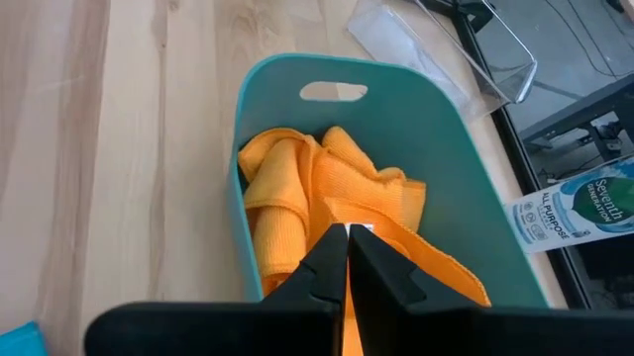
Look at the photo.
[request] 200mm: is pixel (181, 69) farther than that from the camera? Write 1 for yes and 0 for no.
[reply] 1
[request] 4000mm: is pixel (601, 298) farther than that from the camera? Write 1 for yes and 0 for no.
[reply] 0
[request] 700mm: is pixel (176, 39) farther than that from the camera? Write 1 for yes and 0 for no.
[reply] 0
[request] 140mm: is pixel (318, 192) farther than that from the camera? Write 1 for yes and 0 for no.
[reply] 1
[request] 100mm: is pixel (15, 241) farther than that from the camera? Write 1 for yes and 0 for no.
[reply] 1
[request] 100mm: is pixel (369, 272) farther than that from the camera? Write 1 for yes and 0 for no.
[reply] 0
